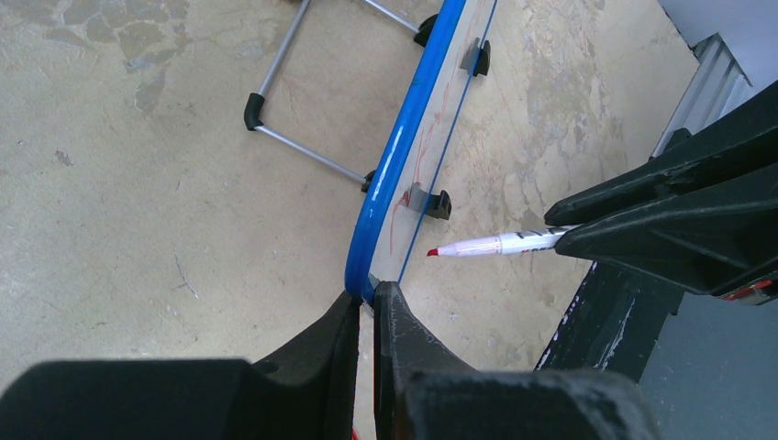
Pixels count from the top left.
To grasp the marker, the jaws have to slide right.
For the fingertips to be even with the marker, the arm must advance 32 mm.
